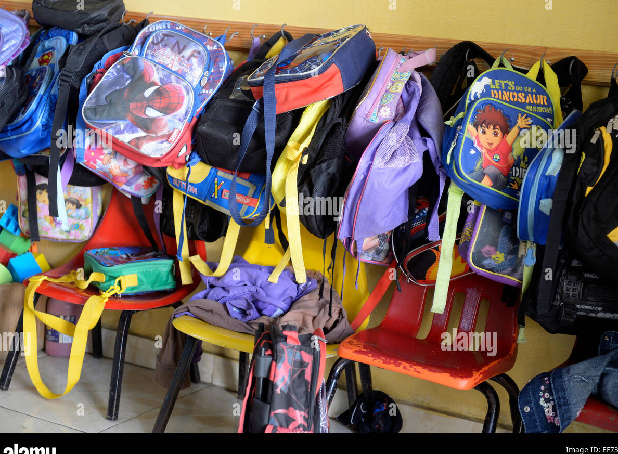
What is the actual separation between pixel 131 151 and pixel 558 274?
1241 mm

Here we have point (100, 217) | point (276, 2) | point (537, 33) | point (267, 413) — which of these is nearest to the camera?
point (267, 413)

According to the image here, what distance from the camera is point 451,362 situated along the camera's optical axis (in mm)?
1431

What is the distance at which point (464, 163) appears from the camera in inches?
54.2

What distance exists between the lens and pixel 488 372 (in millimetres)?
1359

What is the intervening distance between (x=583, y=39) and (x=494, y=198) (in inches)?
23.3

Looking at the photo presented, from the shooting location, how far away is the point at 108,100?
1.73 meters

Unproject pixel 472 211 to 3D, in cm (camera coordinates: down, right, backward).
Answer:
(-4, 41, -144)

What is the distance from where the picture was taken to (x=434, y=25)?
1746mm

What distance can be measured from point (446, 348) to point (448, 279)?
232 mm

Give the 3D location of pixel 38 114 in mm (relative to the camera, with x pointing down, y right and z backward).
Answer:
(-371, -889, -1902)

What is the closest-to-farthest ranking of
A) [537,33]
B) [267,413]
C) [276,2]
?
[267,413] → [537,33] → [276,2]

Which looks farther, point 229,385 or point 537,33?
point 229,385

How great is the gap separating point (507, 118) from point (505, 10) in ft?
1.46

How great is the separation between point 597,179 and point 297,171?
2.34 feet

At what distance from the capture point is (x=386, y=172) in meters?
1.40

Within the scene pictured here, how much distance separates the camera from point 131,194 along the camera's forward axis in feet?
6.51

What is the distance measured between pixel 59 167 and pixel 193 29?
0.66 metres

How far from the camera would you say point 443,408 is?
1828 millimetres

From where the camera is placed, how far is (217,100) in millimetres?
1732

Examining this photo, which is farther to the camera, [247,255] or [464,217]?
[247,255]

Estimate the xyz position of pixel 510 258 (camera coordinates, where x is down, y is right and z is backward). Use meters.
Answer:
(0.08, 0.49, -1.41)

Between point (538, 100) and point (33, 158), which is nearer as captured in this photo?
point (538, 100)
